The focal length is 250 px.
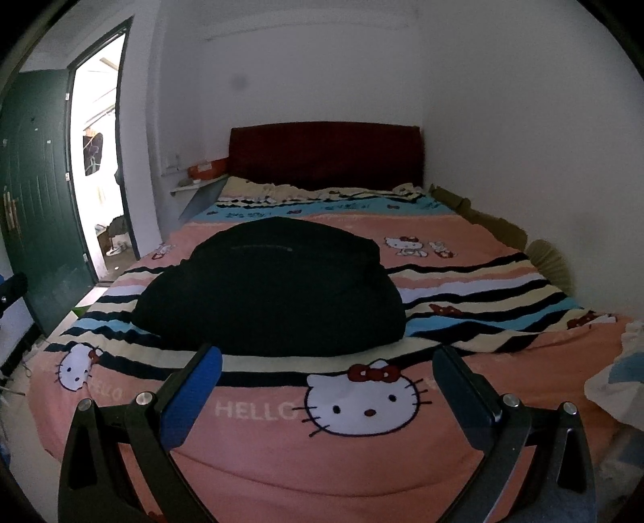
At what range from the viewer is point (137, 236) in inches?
51.30

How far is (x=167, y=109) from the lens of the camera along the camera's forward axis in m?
1.100

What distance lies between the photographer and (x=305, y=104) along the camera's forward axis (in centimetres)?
157.3

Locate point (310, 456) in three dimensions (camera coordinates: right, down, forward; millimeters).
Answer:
(-17, 193, 211)

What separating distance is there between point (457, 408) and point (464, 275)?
2.186ft

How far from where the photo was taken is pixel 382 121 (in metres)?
1.632

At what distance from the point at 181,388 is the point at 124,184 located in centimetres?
175.4

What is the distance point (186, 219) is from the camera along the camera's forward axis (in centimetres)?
153.2

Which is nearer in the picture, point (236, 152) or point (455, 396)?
point (455, 396)

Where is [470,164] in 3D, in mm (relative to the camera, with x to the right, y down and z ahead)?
(765, -588, 1069)

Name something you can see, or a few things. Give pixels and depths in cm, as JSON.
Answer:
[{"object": "bed", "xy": [402, 469], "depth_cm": 18.8}, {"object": "pink Hello Kitty blanket", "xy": [282, 475], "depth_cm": 18.8}, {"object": "black garment", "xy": [274, 290], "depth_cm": 37.7}]

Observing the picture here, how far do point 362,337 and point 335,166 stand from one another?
1.586 m

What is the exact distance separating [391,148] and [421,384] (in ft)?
5.792

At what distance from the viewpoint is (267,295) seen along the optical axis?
373 millimetres

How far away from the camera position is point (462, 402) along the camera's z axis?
0.076 metres

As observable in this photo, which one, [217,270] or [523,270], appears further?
[523,270]

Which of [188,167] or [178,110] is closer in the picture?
[178,110]

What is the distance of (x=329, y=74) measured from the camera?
57.25 inches
